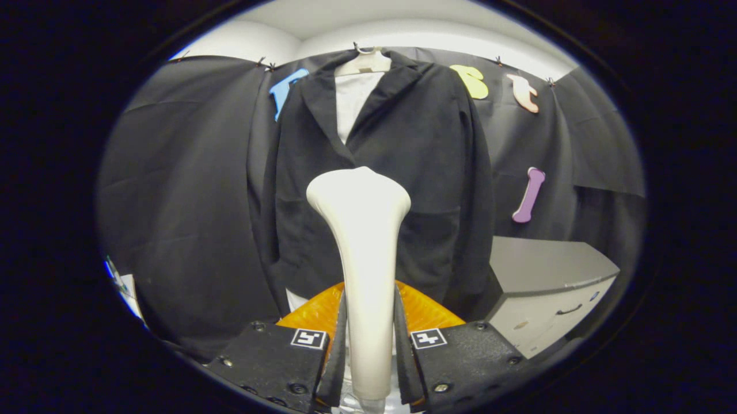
Please tell me the depth of the white shirt panel @ [352, 104] as seen from the camera.
(a) 103.8 cm
(b) 55.3 cm
(c) 29.5 cm
c
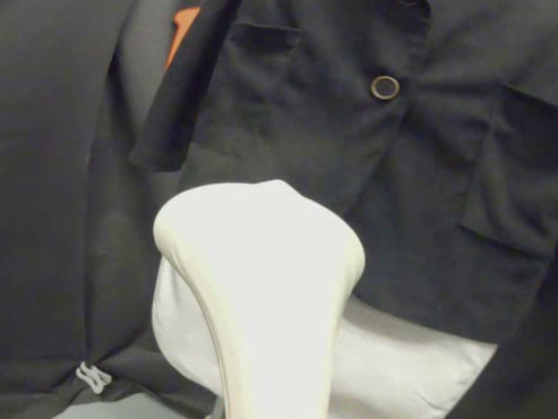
Please tell me the depth of the garment steamer @ [264, 343] as seen from the camera.
(a) 24.2 cm
(b) 50.8 cm
(c) 11.6 cm
c
